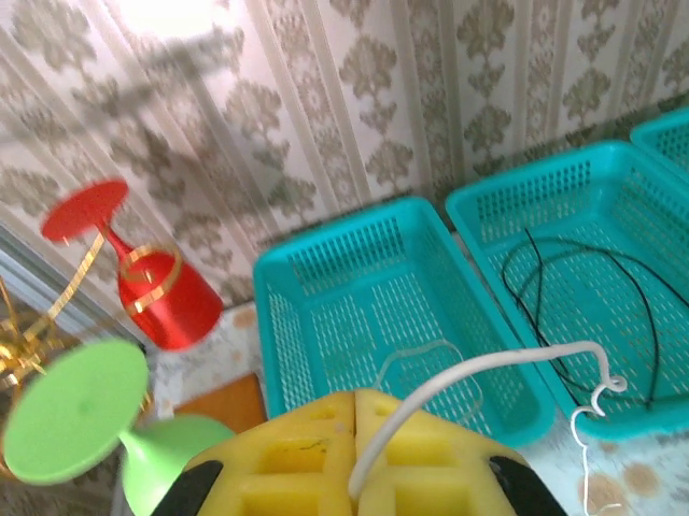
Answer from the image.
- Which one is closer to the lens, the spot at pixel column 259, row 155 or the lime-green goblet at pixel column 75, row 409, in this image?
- the lime-green goblet at pixel column 75, row 409
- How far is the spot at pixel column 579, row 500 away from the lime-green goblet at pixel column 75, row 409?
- 44.4 centimeters
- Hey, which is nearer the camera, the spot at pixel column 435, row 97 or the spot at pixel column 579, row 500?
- the spot at pixel column 579, row 500
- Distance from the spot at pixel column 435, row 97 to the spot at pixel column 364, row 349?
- 34.1 centimeters
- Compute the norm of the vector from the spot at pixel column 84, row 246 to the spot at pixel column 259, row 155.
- 27.2 centimeters
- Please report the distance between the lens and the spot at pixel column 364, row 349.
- 57.2 centimeters
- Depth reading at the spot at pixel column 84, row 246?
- 56.0 centimeters
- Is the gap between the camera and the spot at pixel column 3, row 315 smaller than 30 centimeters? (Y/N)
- N
